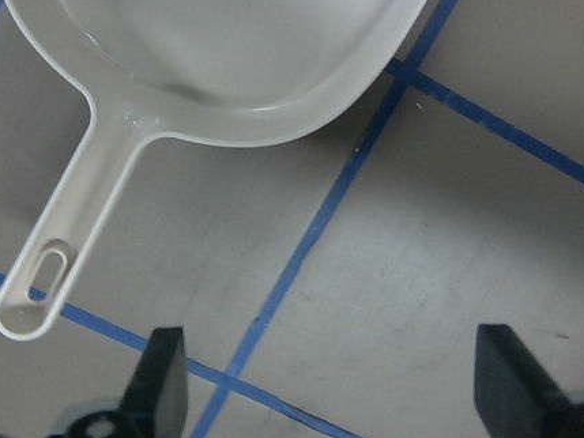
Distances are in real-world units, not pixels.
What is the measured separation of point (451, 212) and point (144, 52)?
219 mm

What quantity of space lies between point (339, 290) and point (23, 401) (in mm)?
227

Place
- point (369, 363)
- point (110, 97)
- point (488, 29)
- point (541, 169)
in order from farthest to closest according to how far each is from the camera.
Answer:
1. point (369, 363)
2. point (541, 169)
3. point (488, 29)
4. point (110, 97)

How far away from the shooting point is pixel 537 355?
0.453 m

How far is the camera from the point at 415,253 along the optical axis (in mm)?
425

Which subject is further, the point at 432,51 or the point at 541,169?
the point at 541,169

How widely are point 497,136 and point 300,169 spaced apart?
12.8cm

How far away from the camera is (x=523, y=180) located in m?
0.416

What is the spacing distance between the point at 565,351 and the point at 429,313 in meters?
0.104

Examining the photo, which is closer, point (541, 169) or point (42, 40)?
point (42, 40)

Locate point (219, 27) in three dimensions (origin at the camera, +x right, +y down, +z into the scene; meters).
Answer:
(-0.043, -0.114, 0.374)

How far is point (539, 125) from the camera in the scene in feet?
1.333

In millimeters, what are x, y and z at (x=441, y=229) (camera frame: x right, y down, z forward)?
(99, 7, 422)

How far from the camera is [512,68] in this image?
1.296ft

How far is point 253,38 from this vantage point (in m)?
0.377

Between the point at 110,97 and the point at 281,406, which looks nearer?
the point at 110,97

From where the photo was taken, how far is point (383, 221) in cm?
41.7

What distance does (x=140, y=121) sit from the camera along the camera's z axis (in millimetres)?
346

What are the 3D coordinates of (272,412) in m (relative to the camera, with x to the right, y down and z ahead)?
(-0.013, 0.135, 0.451)

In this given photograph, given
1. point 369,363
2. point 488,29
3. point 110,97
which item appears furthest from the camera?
point 369,363

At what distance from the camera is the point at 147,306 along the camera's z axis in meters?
0.423

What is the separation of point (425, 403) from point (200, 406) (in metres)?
0.158

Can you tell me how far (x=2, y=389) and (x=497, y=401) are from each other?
390 millimetres
